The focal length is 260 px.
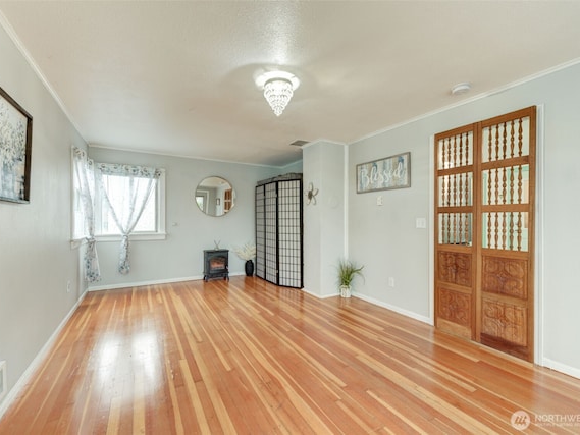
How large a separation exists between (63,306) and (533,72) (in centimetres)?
503

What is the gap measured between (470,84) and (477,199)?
3.48 feet

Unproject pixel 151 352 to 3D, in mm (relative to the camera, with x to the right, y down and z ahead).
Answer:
(-1258, 1227, 2320)

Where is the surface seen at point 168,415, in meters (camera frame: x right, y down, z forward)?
(-0.75, 1.22, 1.58)

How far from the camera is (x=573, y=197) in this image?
2128mm

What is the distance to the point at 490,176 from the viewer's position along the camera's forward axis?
102 inches

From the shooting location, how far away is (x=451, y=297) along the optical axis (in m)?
2.87

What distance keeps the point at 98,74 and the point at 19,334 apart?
2067 millimetres

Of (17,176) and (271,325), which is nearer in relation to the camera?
(17,176)

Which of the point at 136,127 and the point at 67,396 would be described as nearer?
the point at 67,396

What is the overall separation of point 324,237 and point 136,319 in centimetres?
274

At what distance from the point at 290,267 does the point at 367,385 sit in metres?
2.80

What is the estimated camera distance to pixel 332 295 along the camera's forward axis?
13.5ft

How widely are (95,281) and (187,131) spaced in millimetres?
2820

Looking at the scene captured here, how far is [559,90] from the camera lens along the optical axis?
7.24ft

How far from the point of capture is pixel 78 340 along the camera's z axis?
2496 millimetres

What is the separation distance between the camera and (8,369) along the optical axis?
161 centimetres

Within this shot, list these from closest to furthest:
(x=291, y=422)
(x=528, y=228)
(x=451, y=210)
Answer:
(x=291, y=422) → (x=528, y=228) → (x=451, y=210)

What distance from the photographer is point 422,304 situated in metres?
3.19

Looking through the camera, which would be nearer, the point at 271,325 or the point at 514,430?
the point at 514,430

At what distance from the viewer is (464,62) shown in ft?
6.83

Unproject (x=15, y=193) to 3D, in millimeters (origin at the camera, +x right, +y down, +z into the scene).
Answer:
(-1815, -161, 1654)

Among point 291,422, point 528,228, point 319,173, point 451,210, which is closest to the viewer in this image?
point 291,422
